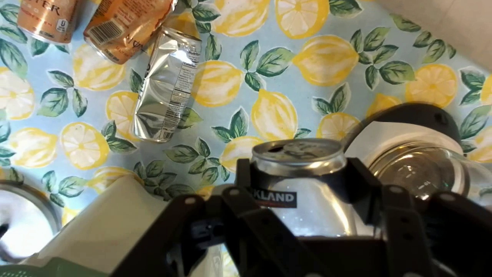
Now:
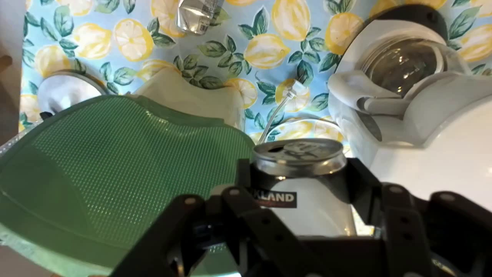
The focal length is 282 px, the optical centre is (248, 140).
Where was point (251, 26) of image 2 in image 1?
[228, 128]
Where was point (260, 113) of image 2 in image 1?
hidden
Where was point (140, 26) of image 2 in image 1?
[92, 130]
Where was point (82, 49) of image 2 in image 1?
[19, 157]
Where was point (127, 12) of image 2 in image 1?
[77, 115]
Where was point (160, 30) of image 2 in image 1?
[117, 135]
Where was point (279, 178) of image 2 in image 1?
moved
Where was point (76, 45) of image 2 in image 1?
[12, 152]
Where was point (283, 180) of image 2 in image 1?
moved
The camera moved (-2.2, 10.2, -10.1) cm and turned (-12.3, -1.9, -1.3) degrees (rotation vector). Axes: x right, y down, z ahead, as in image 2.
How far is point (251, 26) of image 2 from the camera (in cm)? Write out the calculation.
Same point in image 1: (228, 128)
Lens distortion: small
Without the rotation = (228, 128) rotated by (12.3, 1.9, 1.3) degrees = (238, 66)
Parallax in y = 66 - 26 = 40 px
Pixels from centre = 66 - 140 = -74 px
Depth = (focal length * move down - pixels from centre * move ahead) / parallax = (282 * 10.2 - (-74) * (-10.1)) / 40 = (2876.4 - 747.4) / 40 = 2129 / 40 = 53.2 cm
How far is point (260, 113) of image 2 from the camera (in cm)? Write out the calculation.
Same point in image 1: hidden, so can't triangulate
Depth by eye ~ 62.8 cm
